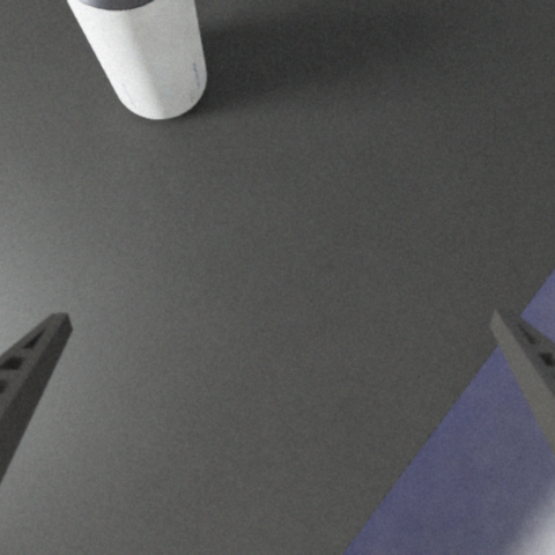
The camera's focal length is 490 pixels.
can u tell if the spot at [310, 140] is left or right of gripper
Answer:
right
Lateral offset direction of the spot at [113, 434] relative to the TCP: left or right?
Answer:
left
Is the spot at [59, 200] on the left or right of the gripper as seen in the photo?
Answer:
left
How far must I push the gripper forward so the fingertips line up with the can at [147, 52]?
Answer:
about 20.4 centimetres
